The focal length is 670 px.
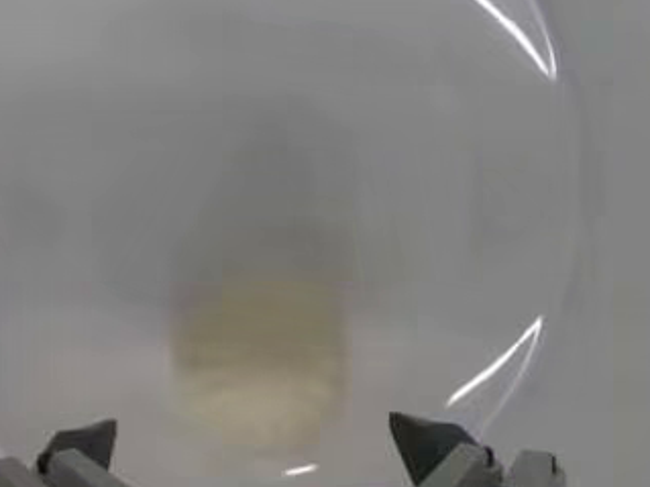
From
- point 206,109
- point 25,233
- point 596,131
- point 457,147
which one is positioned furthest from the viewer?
point 596,131

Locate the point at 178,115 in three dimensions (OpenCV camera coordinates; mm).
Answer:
(-65, -57, 294)

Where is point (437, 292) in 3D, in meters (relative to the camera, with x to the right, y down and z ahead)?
(0.053, 0.024, 0.339)

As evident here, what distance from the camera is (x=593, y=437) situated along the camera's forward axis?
1.269 feet

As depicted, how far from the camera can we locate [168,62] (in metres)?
0.291

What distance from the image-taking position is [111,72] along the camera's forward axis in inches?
11.06

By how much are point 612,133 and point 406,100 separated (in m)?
0.126

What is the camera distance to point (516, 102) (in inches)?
13.35

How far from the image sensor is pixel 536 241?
34.6cm

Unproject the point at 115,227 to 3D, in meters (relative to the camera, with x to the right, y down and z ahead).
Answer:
(-0.092, -0.007, 0.284)

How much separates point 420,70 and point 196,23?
0.109m

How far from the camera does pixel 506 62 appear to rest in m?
0.336

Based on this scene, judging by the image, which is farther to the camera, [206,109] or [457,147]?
[457,147]

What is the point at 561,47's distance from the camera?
0.372m

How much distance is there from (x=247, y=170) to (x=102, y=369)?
0.110 meters

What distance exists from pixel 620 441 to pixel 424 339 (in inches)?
5.66

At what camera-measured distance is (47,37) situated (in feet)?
0.876

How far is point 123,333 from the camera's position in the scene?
11.27 inches

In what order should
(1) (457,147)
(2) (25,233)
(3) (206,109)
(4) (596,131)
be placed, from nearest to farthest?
(2) (25,233) < (3) (206,109) < (1) (457,147) < (4) (596,131)

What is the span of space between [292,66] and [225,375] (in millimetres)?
145

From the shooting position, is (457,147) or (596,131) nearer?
(457,147)

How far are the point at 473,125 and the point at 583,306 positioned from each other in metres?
0.119

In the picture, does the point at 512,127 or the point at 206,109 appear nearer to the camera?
the point at 206,109
